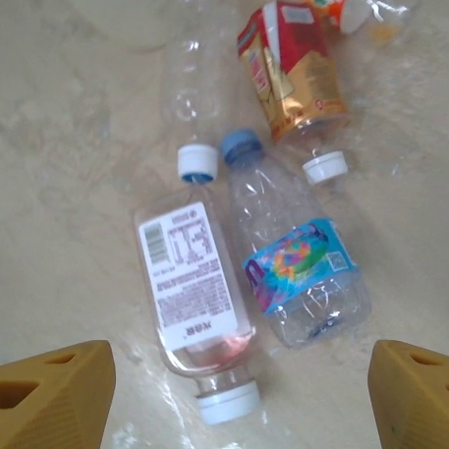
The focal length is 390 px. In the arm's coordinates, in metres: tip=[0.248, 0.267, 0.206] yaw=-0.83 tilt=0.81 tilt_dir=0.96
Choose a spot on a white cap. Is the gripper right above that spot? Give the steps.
White cap: at (229, 405)
Where the gripper would land: (300, 351)
Error right in the image ≈ -0.045 m
Error up in the image ≈ -0.032 m
Image right, in the arm's axes = (cos(yaw), sin(yaw)) = (cos(-0.83), sin(-0.83)) = (0.675, -0.738)
Image up, in the arm's axes = (-sin(yaw), cos(yaw)) = (0.738, 0.675)
Move = error right × image right + error up × image up = -0.045 × (0.675, -0.738) + (-0.032) × (0.738, 0.675) = (-0.054, 0.012) m
Target = tip + move = (0.248, 0.267) + (-0.054, 0.012) = (0.194, 0.279) m
Length of the move = √((-0.054)² + 0.012²) = 0.055 m
Lined up (within 0.02 m)? 0.055 ≥ 0.02, so no
